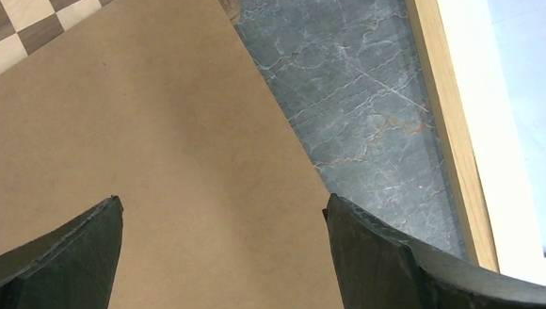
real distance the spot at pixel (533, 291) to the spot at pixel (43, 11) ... 30.1 cm.
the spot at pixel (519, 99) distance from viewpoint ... 32.0 cm.
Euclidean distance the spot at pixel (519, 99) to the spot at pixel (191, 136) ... 24.3 cm.
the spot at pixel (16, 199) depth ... 27.6 cm.
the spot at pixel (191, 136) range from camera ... 28.4 cm.
